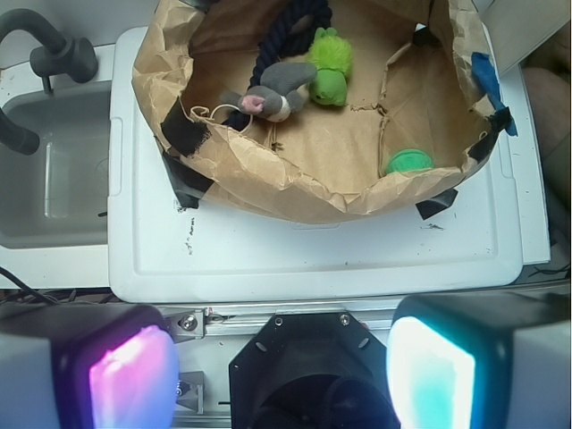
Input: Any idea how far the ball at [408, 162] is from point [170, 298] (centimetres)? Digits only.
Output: 25.2
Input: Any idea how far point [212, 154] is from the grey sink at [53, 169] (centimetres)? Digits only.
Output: 32.8
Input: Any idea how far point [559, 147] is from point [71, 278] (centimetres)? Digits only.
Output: 63.0
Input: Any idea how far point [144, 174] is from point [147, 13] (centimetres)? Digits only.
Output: 17.2
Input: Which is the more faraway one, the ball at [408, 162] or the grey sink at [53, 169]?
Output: grey sink
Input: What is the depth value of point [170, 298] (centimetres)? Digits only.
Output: 28.5
